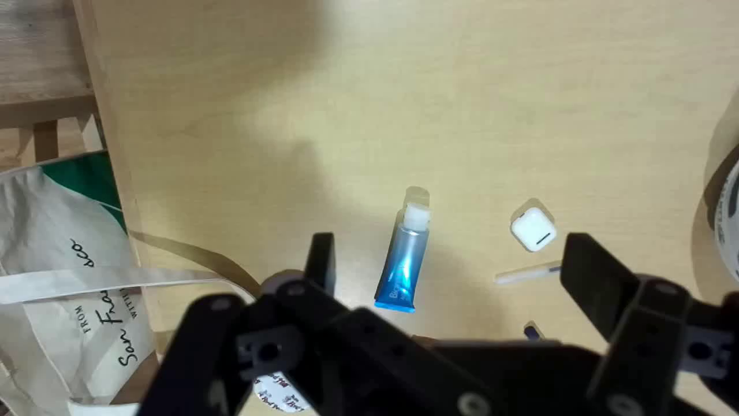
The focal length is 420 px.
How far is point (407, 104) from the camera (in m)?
0.491
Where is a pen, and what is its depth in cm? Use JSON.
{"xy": [522, 275], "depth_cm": 57.1}
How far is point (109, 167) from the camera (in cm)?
64.4
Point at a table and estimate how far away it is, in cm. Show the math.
Location: (491, 115)
Endpoints: (116, 175), (703, 175)
Span in the image = 703 - 116 = 587 px
True span: about 72.3 cm
Distance from the camera = focal length * true span / span in the image = 420 * 72.3 / 587 = 51.7 cm
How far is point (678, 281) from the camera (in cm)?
59.0
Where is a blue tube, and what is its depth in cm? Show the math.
Location: (404, 260)
Endpoints: (388, 254), (421, 260)
Span in the image = sqrt((421 - 388)^2 + (260 - 254)^2) = 34 px
True span: about 4.2 cm
Distance from the camera = focal length * true span / span in the image = 420 * 4.2 / 34 = 51.9 cm
